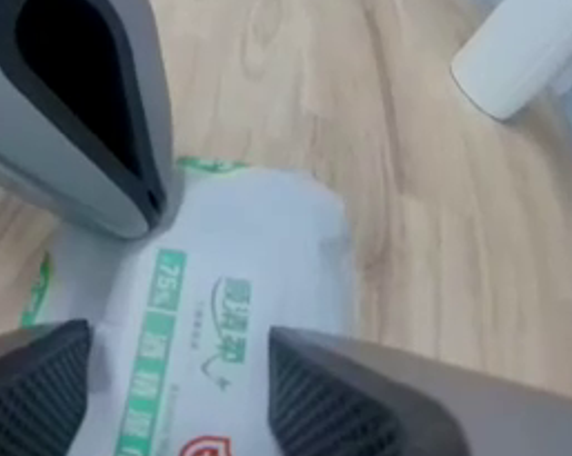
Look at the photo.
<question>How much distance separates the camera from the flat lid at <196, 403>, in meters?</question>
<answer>0.10 meters</answer>
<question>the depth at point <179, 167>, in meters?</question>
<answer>0.14 meters</answer>
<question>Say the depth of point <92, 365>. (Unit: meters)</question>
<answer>0.09 meters</answer>
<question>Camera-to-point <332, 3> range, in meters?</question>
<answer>0.33 meters</answer>
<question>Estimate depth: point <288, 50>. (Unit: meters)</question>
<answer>0.27 meters</answer>
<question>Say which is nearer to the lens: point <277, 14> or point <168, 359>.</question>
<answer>point <168, 359></answer>
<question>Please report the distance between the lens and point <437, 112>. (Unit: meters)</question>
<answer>0.31 meters</answer>
